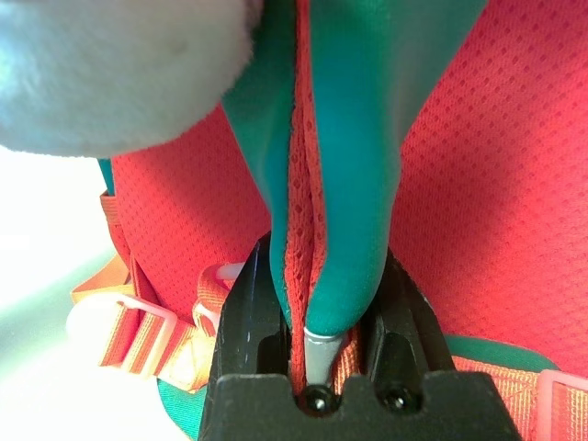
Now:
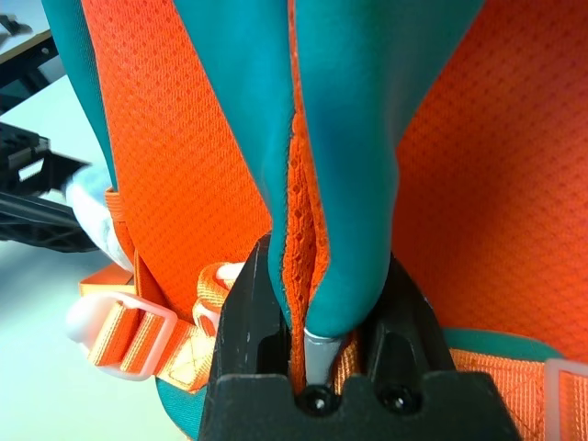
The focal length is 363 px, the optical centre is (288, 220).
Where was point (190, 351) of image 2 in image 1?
[190, 351]
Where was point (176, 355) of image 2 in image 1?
[177, 355]
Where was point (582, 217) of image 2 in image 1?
[579, 223]
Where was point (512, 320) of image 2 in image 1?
[509, 324]
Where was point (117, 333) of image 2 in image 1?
[117, 333]
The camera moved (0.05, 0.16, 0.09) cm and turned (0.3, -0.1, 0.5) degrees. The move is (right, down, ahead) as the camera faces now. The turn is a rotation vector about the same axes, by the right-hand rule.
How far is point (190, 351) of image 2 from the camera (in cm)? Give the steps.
Match in image 1: (190, 351)
Lens distortion: small
Corrected for the turn = (190, 351) rotated by (-0.3, 0.1, -0.5) degrees = (192, 354)
Shift in y = 354 - 351 = 3 px, too small to triangulate
Estimated depth ≈ 14.5 cm
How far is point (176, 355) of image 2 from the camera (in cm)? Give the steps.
Match in image 1: (177, 355)
Lens distortion: small
Corrected for the turn = (177, 355) rotated by (-0.3, 0.1, -0.5) degrees = (179, 358)
Shift in x = 179 - 176 = 3 px, too small to triangulate
Estimated depth ≈ 14.6 cm
